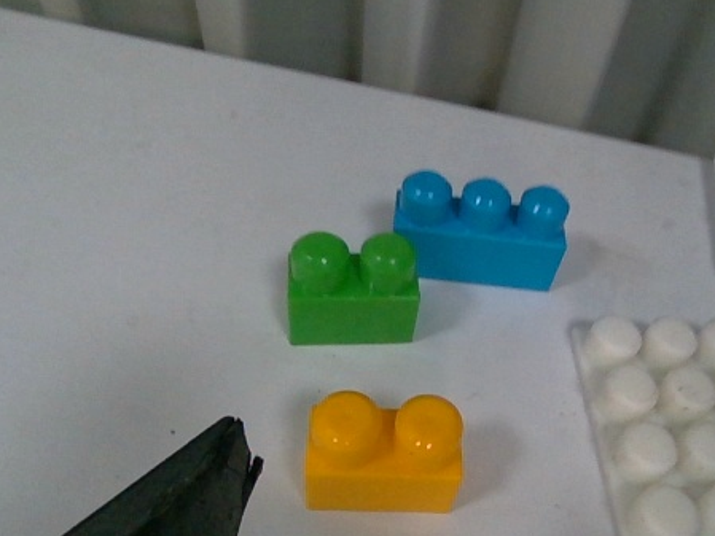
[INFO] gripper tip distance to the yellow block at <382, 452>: 16 cm
